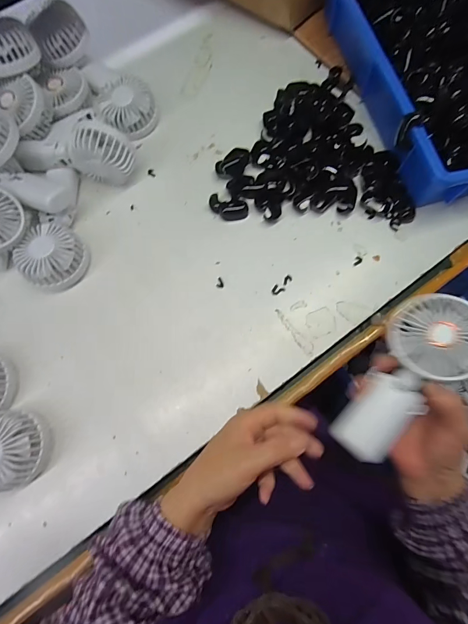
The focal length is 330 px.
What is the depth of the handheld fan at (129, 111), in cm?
51.5
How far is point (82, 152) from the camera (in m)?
0.443
